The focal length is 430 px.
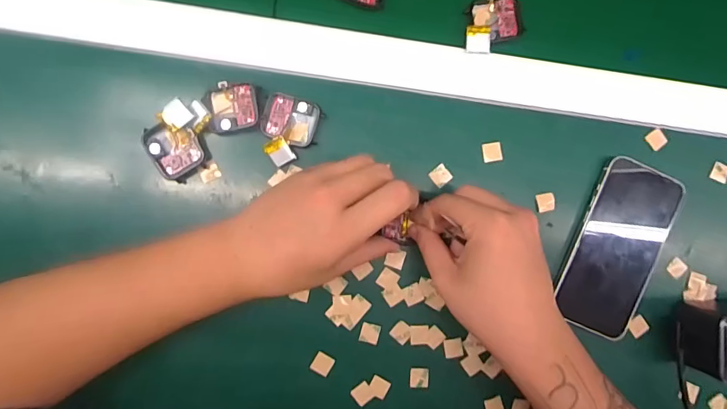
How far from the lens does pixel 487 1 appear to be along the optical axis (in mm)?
357

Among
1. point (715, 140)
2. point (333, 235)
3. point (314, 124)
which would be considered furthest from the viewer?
point (715, 140)

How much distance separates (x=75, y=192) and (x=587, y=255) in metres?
0.416

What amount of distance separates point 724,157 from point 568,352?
24.8 centimetres

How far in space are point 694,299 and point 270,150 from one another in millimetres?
389

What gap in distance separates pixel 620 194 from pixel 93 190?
16.91 inches

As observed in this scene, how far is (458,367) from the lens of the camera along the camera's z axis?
36.4 cm

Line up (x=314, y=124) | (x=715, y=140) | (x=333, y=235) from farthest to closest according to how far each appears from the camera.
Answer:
(x=715, y=140), (x=314, y=124), (x=333, y=235)

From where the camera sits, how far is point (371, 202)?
27.2 centimetres

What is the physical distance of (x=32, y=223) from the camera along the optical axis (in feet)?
1.120

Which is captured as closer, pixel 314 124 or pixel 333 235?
pixel 333 235

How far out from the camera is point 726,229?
0.385m

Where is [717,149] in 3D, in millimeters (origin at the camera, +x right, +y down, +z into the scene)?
(312, -48, 380)

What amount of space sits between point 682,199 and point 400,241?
247mm

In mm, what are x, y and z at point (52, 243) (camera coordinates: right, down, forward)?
(-248, 31, 344)

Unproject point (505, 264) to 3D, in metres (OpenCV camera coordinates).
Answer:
(0.089, 0.038, 0.268)

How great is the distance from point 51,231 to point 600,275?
44.9 cm

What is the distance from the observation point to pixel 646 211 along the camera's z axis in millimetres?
364

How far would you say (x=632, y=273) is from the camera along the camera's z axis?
366mm

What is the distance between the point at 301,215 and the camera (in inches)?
10.56

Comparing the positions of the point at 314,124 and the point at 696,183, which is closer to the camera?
the point at 314,124

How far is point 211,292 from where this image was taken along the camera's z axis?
0.292 m

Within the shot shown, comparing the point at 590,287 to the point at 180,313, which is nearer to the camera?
the point at 180,313
